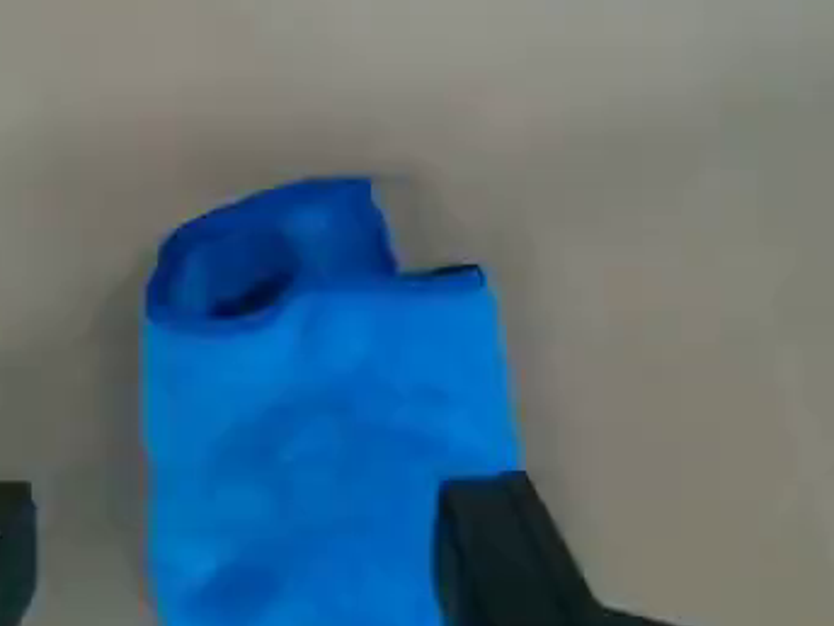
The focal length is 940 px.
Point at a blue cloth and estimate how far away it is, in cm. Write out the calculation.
Position in the image: (323, 382)
Endpoints: (149, 459), (517, 459)
Apparent size = 517 − 149 = 368 px
Actual size ≈ 10.5 cm
Depth = focal length × actual size ÷ apparent size = 940 × 10.5 ÷ 368 = 26.8 cm
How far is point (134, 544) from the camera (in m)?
0.308
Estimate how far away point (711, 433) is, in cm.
29.9
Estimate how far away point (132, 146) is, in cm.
28.4
